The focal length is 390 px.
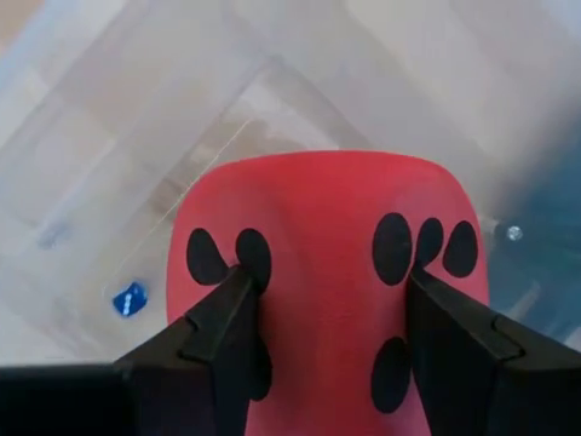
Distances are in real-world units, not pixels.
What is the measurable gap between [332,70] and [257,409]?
0.188 m

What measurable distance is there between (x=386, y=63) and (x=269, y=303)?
0.186m

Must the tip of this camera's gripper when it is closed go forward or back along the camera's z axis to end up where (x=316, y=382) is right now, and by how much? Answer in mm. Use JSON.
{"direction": "back", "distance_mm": 23}

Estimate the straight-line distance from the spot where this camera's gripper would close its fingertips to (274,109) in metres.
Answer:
0.143

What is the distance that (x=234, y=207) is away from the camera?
10.1cm

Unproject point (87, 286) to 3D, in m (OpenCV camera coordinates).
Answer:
(-0.118, 0.040, 0.230)

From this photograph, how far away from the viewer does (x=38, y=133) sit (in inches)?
8.31

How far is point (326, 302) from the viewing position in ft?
0.283

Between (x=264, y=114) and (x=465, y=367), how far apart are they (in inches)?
7.23

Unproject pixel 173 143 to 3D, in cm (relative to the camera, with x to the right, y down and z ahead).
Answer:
(-6.5, -4.2, 22.1)

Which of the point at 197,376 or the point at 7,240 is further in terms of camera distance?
the point at 7,240

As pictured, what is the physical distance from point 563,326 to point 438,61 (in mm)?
207

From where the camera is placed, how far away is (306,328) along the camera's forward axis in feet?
0.286

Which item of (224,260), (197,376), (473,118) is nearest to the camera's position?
(197,376)

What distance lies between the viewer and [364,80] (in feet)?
0.751

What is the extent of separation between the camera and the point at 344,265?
86 mm

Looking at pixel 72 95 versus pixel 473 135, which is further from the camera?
pixel 473 135

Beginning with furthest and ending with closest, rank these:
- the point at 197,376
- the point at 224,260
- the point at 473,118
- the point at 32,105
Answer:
the point at 473,118
the point at 32,105
the point at 224,260
the point at 197,376

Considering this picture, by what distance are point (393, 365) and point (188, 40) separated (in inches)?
7.66

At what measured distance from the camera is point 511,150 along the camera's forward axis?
9.82 inches

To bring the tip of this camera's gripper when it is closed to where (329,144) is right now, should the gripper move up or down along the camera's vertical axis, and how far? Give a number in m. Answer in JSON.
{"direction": "up", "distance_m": 0.061}

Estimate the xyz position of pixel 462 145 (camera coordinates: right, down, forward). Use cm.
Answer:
(10.8, -4.5, 24.5)

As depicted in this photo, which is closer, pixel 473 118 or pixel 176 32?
pixel 176 32

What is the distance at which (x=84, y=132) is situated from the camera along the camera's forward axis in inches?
8.42

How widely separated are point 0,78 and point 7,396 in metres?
0.226

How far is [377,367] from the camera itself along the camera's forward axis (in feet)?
0.290

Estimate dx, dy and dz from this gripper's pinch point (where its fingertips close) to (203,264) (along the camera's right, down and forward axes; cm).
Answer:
(-3.6, -0.5, 0.1)
